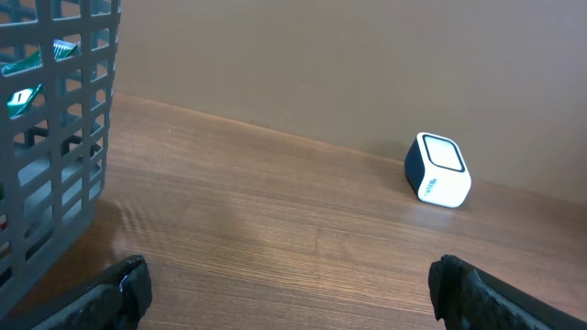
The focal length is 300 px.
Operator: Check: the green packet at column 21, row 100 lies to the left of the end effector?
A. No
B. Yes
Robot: B. Yes
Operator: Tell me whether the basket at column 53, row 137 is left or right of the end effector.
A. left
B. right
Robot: A. left
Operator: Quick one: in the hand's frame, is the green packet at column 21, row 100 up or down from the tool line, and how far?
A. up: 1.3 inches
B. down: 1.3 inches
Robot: A. up: 1.3 inches
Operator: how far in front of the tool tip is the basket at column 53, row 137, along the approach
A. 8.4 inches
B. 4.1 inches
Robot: B. 4.1 inches
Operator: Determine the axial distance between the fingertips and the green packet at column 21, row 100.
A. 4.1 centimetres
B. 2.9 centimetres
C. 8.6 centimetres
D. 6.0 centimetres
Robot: C. 8.6 centimetres
